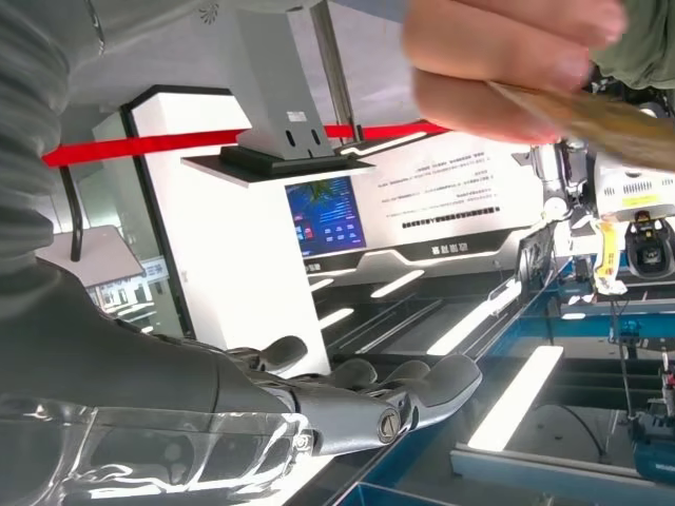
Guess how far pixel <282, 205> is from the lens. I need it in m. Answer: 3.86 metres
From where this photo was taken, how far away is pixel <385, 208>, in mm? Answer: 8186 millimetres
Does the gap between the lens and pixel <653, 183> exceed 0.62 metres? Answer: Yep
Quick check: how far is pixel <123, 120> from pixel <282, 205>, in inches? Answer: 53 inches
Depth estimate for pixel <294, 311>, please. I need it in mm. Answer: 3795 millimetres
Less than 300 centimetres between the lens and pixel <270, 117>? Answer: Yep
